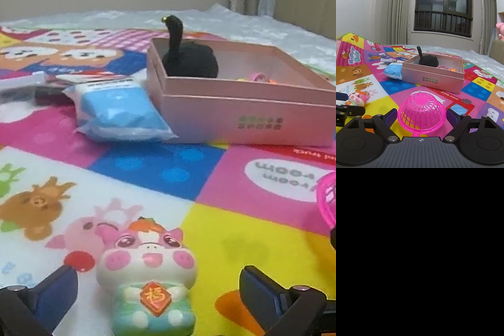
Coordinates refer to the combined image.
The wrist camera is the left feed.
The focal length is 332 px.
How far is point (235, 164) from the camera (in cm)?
29.0
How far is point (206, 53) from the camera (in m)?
0.398
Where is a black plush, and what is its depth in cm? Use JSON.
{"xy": [192, 60], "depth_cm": 37.7}
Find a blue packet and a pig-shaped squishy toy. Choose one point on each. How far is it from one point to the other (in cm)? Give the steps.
Blue packet: pixel (116, 111), depth ≈ 28.2 cm
Pig-shaped squishy toy: pixel (150, 288), depth ≈ 14.1 cm
Gap across the image ≈ 11.6 cm
Depth gap = 28.2 − 14.1 = 14.1 cm
Distance = √(gap across the image² + depth gap²) = √(11.6² + 14.1²) = 18.3 cm
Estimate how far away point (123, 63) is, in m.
0.541
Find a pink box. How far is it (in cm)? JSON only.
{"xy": [245, 115], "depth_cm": 30.7}
